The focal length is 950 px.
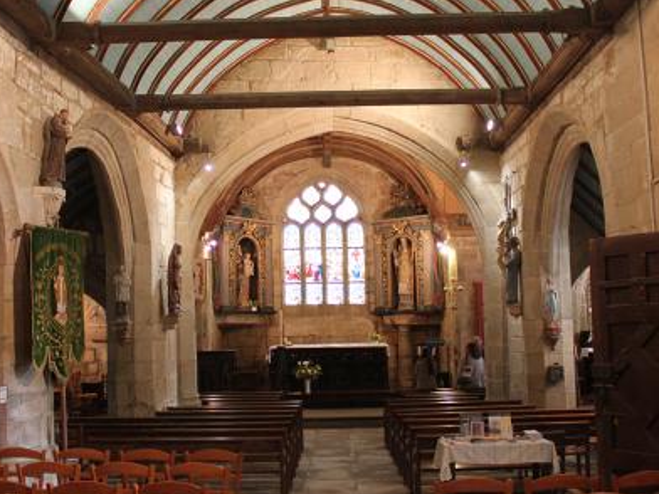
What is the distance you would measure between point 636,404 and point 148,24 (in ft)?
19.0

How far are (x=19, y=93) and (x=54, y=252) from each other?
61.4 inches

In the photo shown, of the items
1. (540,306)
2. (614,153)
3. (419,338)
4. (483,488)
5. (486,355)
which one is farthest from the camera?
(419,338)

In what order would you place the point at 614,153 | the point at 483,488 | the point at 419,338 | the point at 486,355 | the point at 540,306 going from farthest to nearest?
the point at 419,338, the point at 486,355, the point at 540,306, the point at 614,153, the point at 483,488

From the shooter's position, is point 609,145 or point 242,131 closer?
point 609,145

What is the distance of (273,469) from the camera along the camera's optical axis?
11.0 metres

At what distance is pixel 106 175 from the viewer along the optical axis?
42.5 ft

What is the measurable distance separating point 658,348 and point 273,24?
475cm

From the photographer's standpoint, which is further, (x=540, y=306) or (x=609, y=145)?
(x=540, y=306)

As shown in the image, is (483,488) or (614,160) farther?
(614,160)

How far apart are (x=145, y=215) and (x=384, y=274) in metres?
10.4

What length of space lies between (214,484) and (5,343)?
2809mm

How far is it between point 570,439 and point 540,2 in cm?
495

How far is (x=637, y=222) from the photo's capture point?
9052 millimetres

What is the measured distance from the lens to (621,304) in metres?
8.24

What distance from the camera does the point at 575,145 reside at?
12.4m

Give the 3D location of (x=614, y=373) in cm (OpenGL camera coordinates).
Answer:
(243, -108, -823)

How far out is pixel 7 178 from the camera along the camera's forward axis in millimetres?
8525

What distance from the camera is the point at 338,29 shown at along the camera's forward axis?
955 centimetres

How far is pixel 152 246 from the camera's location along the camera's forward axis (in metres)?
14.1

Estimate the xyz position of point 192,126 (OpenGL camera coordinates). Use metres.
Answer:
(-2.38, 2.09, -16.39)

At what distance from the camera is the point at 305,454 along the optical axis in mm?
13302

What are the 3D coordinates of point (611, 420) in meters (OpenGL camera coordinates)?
(2.41, -1.49, -8.24)
